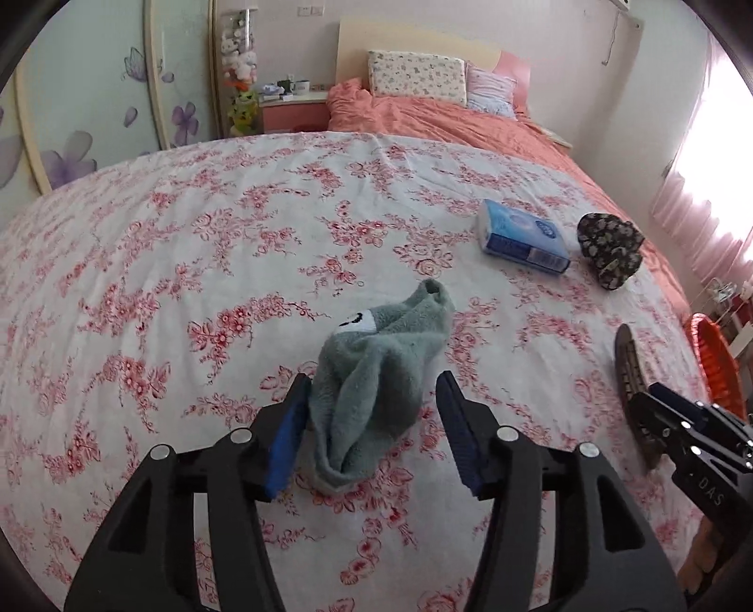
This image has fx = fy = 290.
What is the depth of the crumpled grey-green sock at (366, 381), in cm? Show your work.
True span ≈ 4.3 cm
Edge pixels: (317, 362), (423, 403)
Apparent span = √((423 − 317)² + (403 − 362)²) = 114 px
Distance from the camera = focal length × true span / apparent span = 290 × 4.3 / 114 = 10.9 cm
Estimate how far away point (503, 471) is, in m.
0.063
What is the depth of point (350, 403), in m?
0.095
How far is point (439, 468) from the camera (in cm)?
11.2
